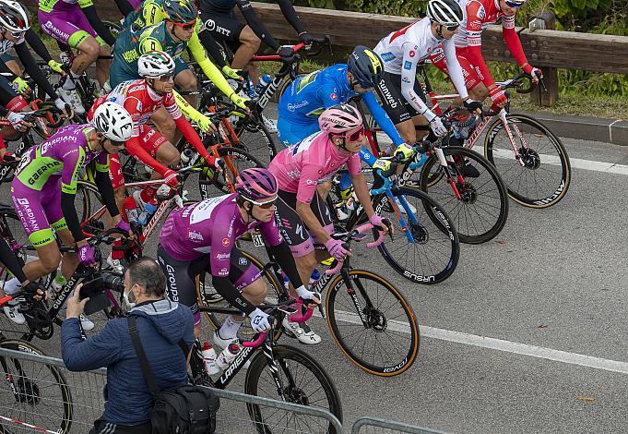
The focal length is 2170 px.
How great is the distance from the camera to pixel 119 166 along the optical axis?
21.4 meters

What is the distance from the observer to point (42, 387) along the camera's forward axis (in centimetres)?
1589

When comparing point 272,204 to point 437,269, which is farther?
point 437,269

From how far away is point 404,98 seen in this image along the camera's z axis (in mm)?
22203

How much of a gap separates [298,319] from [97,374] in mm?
2842

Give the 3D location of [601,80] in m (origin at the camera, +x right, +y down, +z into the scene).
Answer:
(4.41, -2.08, 33.28)

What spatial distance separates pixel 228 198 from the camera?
16.0m

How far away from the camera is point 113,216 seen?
18859 mm

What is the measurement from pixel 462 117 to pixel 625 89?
1103 cm

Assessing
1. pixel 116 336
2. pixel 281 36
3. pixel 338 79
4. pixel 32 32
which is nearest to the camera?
pixel 116 336

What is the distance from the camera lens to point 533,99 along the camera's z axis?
2817 centimetres

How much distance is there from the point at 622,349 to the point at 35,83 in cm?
1011

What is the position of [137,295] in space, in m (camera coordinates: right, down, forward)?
(-1.01, 0.45, 12.45)

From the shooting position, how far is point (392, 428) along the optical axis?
11648 millimetres

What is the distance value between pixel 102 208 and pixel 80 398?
4911mm

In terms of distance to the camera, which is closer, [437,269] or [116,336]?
[116,336]

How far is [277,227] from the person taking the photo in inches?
637

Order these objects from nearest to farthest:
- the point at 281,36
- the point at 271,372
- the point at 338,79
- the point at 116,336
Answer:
1. the point at 116,336
2. the point at 271,372
3. the point at 338,79
4. the point at 281,36

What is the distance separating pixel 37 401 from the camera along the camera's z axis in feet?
52.3

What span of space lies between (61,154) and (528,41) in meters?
10.7

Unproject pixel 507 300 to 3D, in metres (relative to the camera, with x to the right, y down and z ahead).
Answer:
(1.75, 0.75, 19.64)

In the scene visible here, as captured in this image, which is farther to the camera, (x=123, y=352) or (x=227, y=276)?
(x=227, y=276)

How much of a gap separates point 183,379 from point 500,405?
437 centimetres
